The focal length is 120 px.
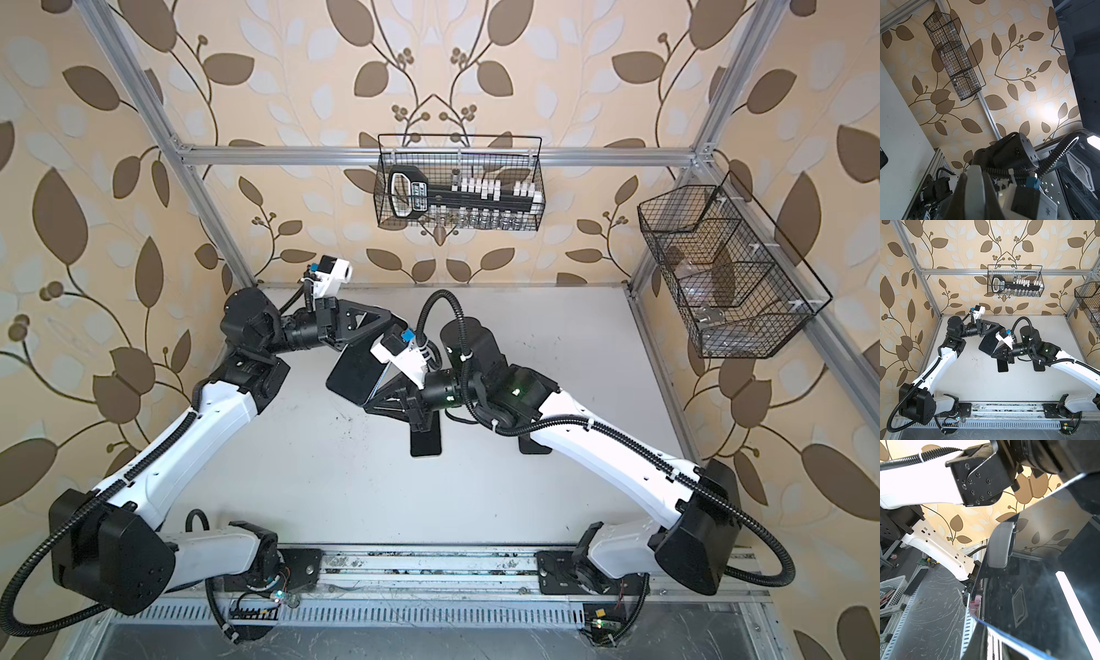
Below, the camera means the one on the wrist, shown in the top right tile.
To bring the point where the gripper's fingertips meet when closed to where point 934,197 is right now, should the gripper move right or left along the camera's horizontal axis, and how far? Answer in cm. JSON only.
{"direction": "left", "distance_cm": 22.3}

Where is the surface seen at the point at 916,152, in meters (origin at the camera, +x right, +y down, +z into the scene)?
(-0.375, 0.204, 0.575)

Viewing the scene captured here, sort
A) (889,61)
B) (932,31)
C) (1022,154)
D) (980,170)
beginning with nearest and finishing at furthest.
(980,170)
(1022,154)
(932,31)
(889,61)

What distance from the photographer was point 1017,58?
72.3 centimetres

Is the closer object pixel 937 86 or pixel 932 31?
pixel 932 31

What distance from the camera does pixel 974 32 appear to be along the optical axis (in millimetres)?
658

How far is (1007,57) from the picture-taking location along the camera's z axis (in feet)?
2.341

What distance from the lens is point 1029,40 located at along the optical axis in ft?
2.315

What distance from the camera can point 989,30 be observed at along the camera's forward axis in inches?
26.27

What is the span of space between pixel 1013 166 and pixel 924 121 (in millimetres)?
722

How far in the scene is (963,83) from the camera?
62.9cm

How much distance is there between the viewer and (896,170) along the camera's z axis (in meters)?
0.438

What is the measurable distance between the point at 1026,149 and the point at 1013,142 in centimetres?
2.2

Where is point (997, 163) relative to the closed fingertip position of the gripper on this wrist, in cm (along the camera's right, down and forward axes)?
(2.4, 3.7, 12.6)

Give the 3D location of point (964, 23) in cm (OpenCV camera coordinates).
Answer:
(-13.7, -43.2, 64.2)

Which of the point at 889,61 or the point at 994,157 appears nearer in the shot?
the point at 994,157

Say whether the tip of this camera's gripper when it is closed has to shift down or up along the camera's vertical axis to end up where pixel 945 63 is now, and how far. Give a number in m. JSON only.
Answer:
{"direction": "up", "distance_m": 0.265}

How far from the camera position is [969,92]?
638 millimetres

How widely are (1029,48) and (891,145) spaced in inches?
31.94

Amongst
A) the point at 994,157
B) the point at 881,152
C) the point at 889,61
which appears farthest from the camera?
the point at 889,61

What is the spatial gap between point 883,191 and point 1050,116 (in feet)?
2.943

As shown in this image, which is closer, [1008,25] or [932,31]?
[932,31]

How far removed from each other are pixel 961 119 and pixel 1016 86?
1.279 feet

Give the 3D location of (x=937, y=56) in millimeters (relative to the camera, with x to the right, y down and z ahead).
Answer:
(-305, -290, 672)

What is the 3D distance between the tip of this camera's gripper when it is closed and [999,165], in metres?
0.133

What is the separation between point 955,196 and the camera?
2.59 inches

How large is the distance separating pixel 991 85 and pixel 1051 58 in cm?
36.8
